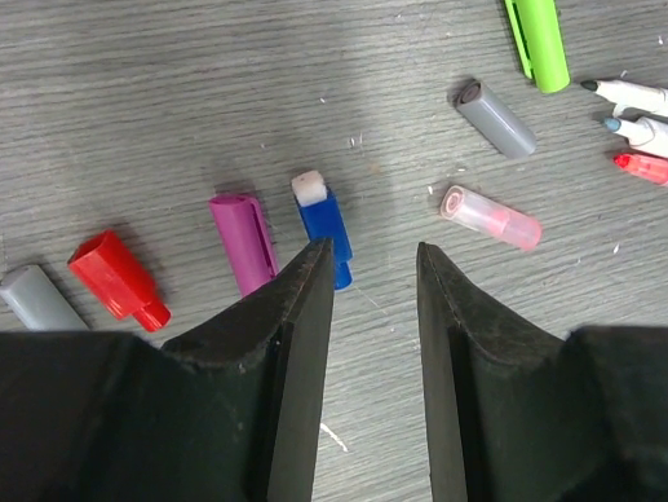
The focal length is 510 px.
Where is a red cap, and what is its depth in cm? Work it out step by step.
Pixel: (102, 263)
Edge pixels: (84, 242), (162, 325)
Size in the image = sqrt((162 - 84)^2 + (325 - 242)^2) = 114 px
Real size: about 3.4 cm
Depth = focal length * real size / size in the image = 510 * 3.4 / 114 = 15.2 cm
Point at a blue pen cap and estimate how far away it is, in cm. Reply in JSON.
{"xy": [323, 223], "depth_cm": 16.1}
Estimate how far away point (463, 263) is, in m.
0.198
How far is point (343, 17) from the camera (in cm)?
15.4
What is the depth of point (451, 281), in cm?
10.8
